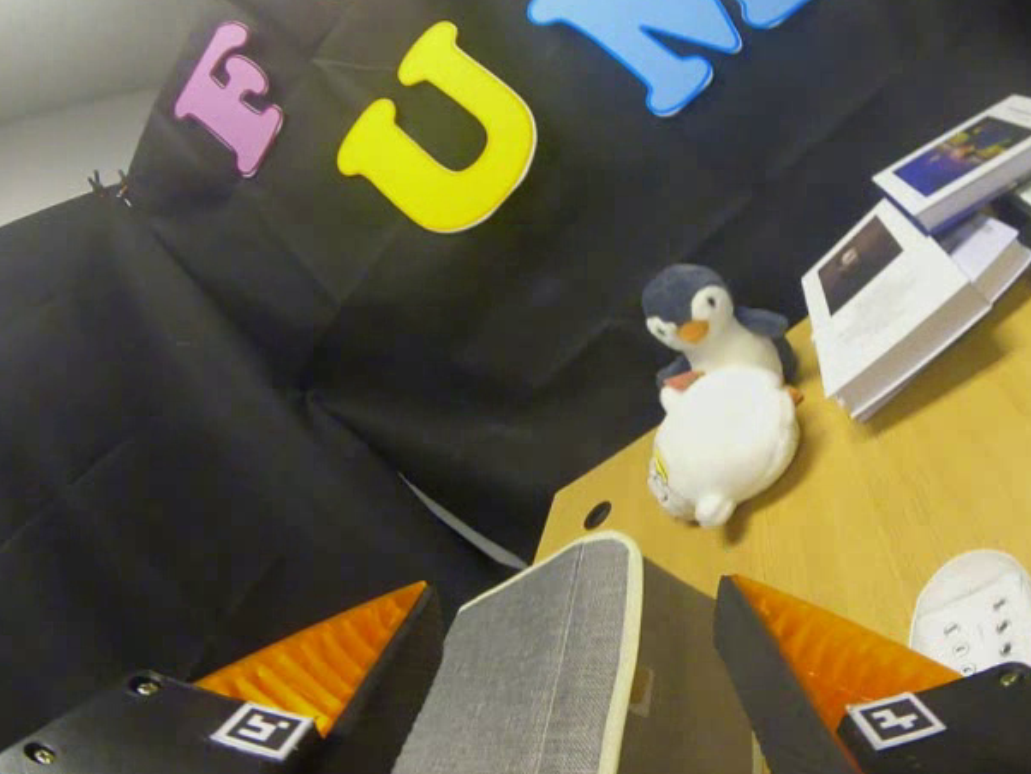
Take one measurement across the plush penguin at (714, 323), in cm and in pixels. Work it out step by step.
Real size: about 16.2 cm
Endpoints: (648, 325), (789, 322)
Apparent size = sqrt((789 - 648)^2 + (325 - 322)^2) = 141 px
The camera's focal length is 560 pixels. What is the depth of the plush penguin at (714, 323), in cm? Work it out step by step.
Depth = focal length * real size / apparent size = 560 * 16.2 / 141 = 64.3 cm
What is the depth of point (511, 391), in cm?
101.0
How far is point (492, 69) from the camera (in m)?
0.705
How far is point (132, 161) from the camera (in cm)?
92.3
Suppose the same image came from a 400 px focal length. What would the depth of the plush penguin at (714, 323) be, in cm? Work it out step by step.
Depth = focal length * real size / apparent size = 400 * 16.2 / 141 = 46.0 cm
